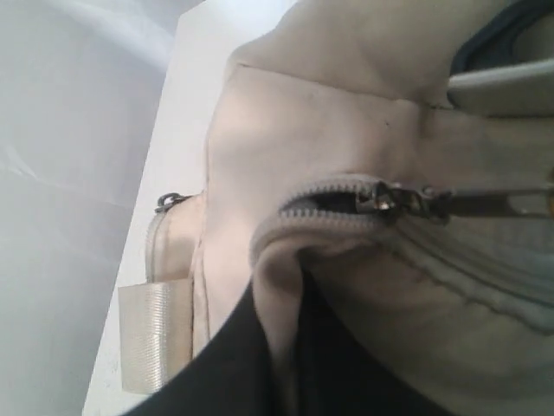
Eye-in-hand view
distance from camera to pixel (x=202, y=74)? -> 55.3 centimeters
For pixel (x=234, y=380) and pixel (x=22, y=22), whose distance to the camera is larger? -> Pixel (x=22, y=22)
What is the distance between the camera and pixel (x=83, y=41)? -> 57.6 centimeters
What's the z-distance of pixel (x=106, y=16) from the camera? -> 59.0 centimeters
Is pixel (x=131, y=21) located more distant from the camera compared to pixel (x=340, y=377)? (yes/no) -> Yes
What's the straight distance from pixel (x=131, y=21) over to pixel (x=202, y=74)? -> 15.4 centimeters
